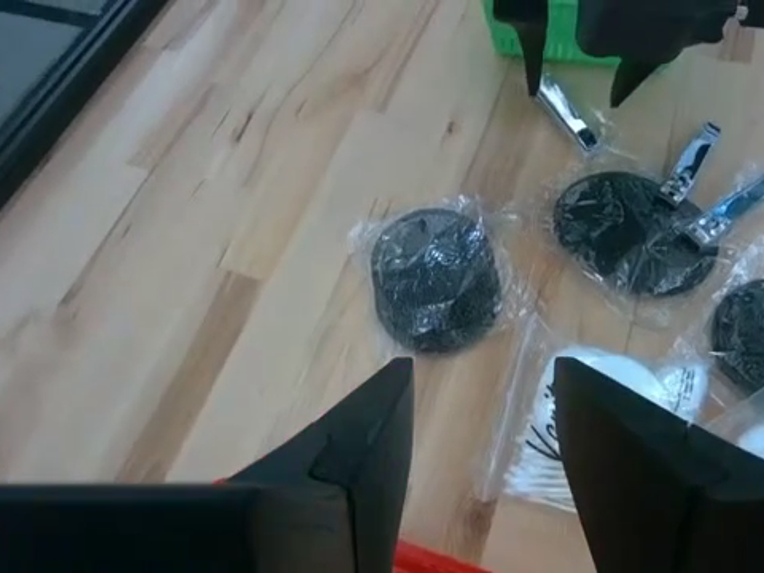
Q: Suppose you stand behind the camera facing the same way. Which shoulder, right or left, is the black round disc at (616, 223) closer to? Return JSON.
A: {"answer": "right"}
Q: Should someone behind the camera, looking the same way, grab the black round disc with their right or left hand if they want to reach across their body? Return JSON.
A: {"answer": "left"}
